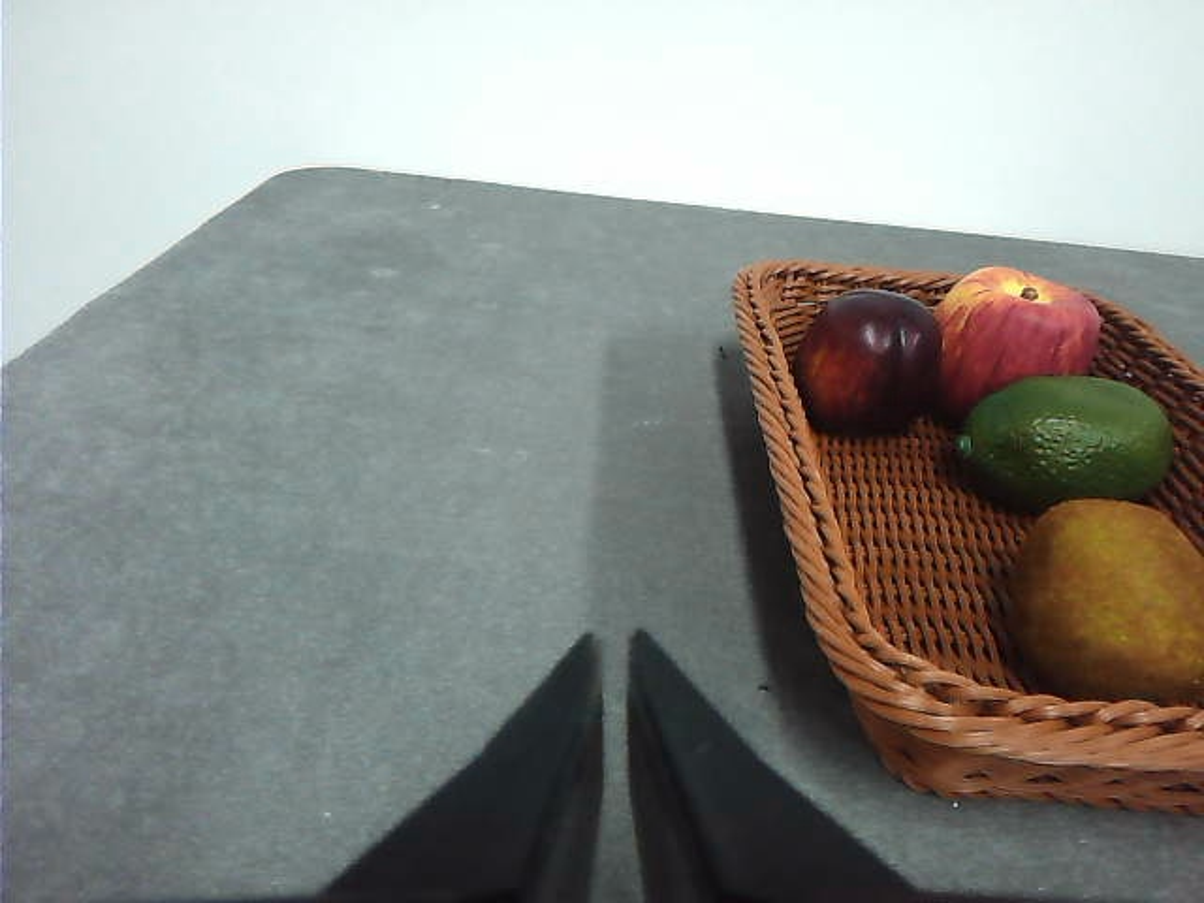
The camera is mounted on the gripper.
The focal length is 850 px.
Across, is the dark purple fruit located at (870,360) bigger than 10 centimeters?
Nope.
The brownish-orange fruit located at (1110,599) is how far from the green fruit located at (1067,439)? (in centimetres)
10 centimeters.
